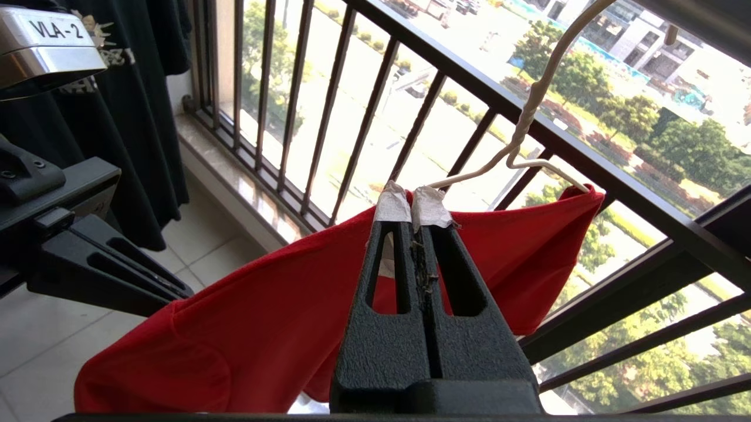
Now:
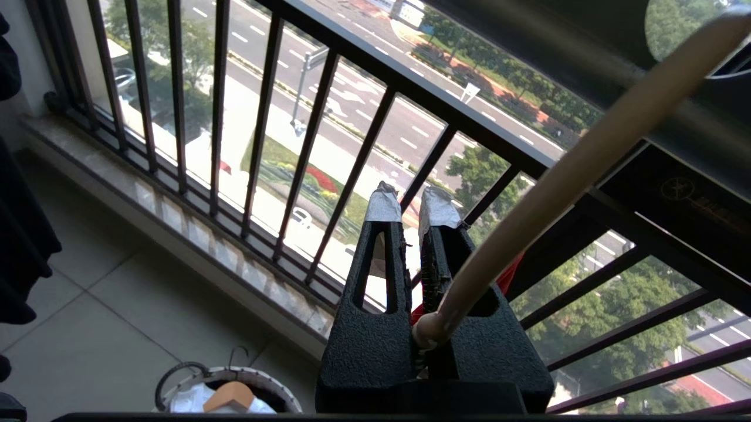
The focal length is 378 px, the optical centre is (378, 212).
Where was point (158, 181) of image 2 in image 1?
[260, 178]
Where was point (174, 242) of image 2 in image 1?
[264, 234]
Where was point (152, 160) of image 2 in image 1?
[258, 160]
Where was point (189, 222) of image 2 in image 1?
[280, 218]
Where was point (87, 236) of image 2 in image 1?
[194, 219]
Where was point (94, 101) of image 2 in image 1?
[220, 105]
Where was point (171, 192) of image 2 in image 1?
[269, 189]
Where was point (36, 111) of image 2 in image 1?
[174, 109]
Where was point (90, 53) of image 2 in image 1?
[224, 65]
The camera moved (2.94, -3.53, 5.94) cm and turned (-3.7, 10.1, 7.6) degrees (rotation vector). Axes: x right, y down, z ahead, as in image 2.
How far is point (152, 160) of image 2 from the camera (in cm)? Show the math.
Same point in image 1: (258, 160)
Lens distortion: small
Without the rotation = (258, 160) rotated by (3.7, -10.1, -7.6) degrees = (170, 152)
Shift in x = 170 − 152 = 18 px
Pixels from centre = 170 − 378 = -208 px
Depth = (focal length × move right − pixels from centre × move ahead) / shift = (378 × 2.94 − (-208) × 5.94) / 18 = (1111.32 − (-1235.52)) / 18 = 2346.84 / 18 = 130.4 cm
